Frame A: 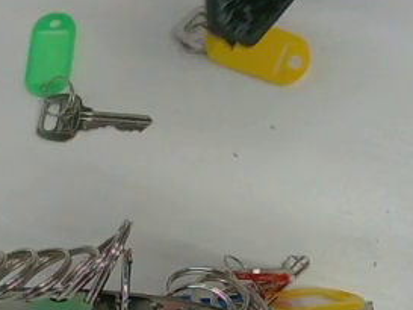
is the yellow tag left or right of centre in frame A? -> right
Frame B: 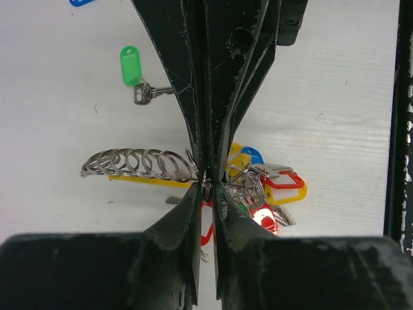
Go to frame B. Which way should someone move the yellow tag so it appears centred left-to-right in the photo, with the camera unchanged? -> left
